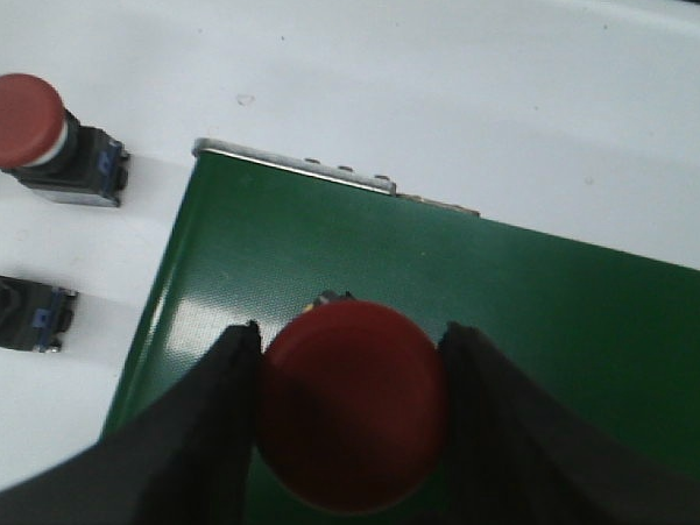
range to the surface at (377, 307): 11.6 cm
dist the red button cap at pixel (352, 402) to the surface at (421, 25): 26.9 cm
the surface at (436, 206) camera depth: 23.3 cm
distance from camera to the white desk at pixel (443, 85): 31.4 cm
